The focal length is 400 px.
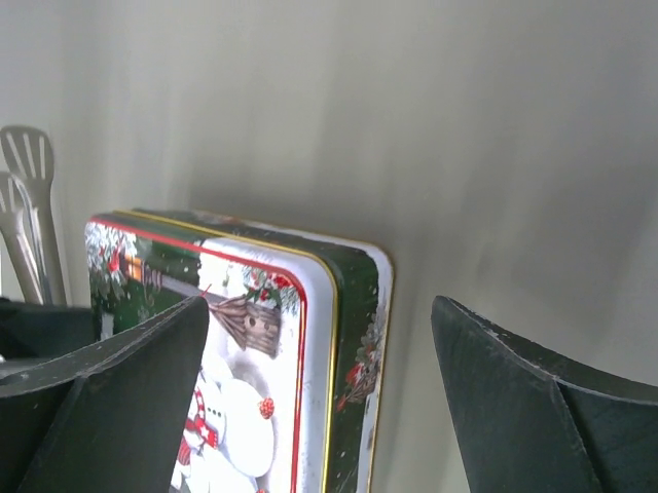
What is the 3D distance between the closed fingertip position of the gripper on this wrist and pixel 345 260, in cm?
1.9

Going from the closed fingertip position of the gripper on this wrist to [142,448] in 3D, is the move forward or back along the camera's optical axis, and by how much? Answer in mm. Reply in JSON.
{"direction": "back", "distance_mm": 53}

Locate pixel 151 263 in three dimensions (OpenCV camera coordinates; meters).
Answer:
(-0.083, 0.006, 0.188)

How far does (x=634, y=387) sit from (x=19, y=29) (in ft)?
2.00

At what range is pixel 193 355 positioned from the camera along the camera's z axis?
0.432 feet

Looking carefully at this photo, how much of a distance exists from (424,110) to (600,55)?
2.54 inches

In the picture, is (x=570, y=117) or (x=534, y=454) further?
(x=570, y=117)

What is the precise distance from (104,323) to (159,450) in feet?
0.49

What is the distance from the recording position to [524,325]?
15.8 cm

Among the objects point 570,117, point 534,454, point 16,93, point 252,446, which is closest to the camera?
point 534,454

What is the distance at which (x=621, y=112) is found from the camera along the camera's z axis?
0.13 metres

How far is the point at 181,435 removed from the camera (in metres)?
0.12

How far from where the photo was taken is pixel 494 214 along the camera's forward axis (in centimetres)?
16.1

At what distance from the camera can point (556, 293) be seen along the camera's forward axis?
15.0 centimetres

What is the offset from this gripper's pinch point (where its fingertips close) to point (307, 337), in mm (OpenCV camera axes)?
(-3, 10, -12)

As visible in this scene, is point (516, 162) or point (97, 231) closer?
point (516, 162)

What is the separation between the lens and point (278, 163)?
0.751 feet

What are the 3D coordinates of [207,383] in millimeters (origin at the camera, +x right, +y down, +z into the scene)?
(-52, 58, 173)

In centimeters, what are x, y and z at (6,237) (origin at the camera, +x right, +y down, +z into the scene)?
(-38.0, -1.4, 46.9)

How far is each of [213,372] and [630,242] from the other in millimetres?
164

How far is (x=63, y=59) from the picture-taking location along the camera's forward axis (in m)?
0.38

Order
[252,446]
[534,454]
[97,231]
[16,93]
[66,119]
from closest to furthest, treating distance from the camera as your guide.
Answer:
[534,454] → [252,446] → [97,231] → [66,119] → [16,93]

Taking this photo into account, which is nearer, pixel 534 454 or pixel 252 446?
pixel 534 454

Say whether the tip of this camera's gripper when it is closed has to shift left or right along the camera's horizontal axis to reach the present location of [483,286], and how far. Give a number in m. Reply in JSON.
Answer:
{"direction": "right", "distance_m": 0.068}

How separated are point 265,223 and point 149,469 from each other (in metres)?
0.16

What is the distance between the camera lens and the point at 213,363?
0.17 metres

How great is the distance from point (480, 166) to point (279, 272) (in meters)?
0.09
